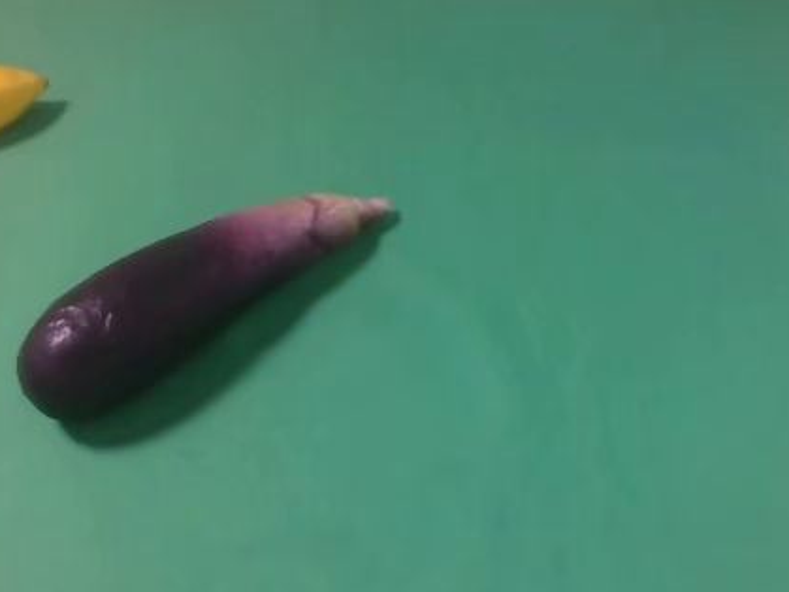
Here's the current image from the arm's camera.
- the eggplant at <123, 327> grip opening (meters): 0.040
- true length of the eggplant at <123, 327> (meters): 0.151
